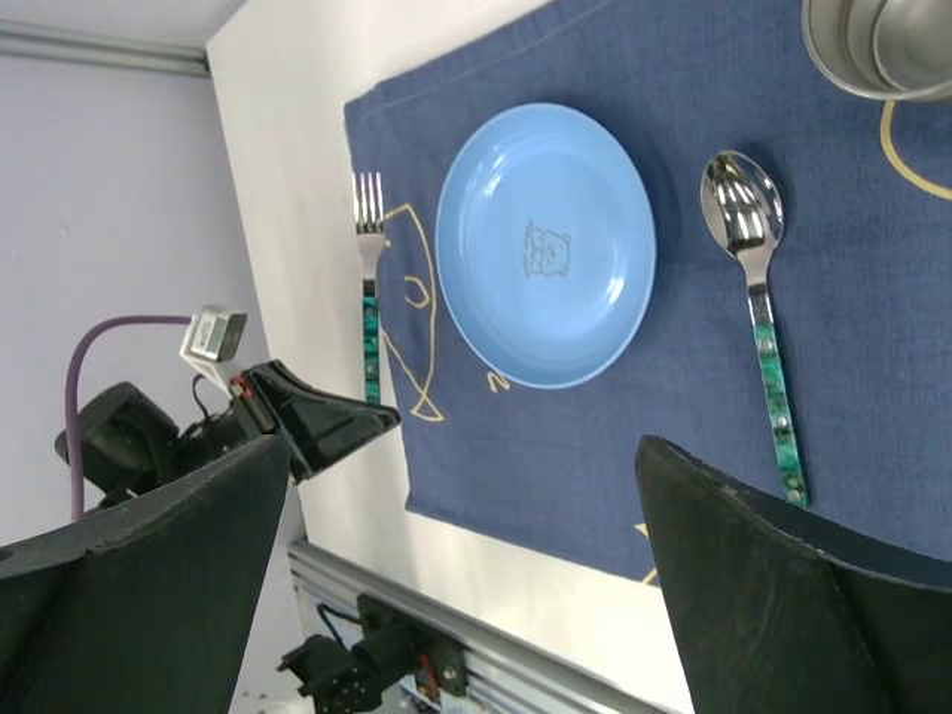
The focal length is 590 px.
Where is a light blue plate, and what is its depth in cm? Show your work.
Location: (546, 246)
Edges: (545, 104), (545, 386)
Span in pixels = 386 - 104 = 282 px
Actual span ≈ 19.7 cm
Depth = focal length * actual span / span in pixels = 590 * 19.7 / 282 = 41.2 cm
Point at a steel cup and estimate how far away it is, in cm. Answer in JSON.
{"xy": [878, 45], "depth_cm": 27.2}
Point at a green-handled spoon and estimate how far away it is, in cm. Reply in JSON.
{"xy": [759, 298], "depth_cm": 33.2}
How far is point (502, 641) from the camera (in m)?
0.587
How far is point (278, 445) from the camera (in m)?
0.143
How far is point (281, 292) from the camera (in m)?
0.755
